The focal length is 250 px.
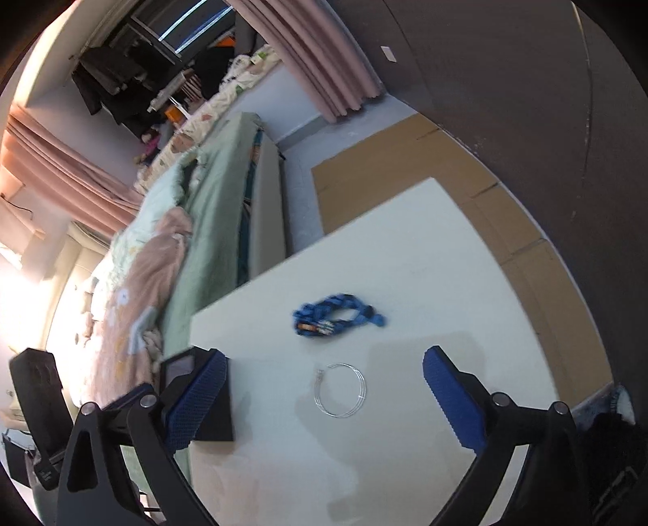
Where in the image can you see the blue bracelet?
(336,316)

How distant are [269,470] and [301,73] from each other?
5.241 ft

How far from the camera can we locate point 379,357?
0.208 meters

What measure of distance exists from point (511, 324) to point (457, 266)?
0.072m

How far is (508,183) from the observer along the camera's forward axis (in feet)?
1.994

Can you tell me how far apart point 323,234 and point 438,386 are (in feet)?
3.108

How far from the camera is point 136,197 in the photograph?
5.178 ft

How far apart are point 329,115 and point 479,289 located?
1.533 m

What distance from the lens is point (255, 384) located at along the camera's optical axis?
0.269 metres

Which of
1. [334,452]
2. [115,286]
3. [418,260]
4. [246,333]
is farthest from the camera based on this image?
[115,286]

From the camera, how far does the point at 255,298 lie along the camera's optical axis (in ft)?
1.099

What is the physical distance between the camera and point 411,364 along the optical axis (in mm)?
189

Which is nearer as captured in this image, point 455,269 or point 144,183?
point 455,269

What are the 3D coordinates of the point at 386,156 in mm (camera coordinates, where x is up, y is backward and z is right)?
(552, -1018, 289)

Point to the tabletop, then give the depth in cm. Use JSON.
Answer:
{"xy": [405, 250], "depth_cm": 24.0}

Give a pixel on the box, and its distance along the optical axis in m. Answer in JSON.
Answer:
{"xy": [182, 365], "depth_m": 0.302}

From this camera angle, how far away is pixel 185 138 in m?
1.362

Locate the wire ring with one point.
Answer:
[340, 389]

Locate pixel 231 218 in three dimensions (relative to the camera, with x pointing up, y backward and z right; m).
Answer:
(0.175, -0.691, -0.275)

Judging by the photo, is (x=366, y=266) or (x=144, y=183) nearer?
(x=366, y=266)

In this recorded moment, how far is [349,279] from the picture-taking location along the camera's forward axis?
0.865 ft
